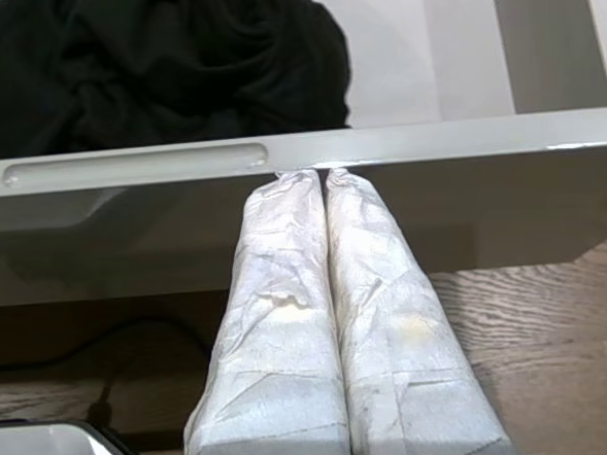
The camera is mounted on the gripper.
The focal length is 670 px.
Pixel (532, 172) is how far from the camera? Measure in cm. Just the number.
33.1
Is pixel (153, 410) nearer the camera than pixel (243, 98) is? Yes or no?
no
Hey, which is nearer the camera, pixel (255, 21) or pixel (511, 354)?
pixel (255, 21)
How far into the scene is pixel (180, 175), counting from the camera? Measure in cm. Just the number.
30.6
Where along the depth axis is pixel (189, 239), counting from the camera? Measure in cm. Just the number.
38.6
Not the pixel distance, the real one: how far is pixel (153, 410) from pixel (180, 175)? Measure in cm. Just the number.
62.9
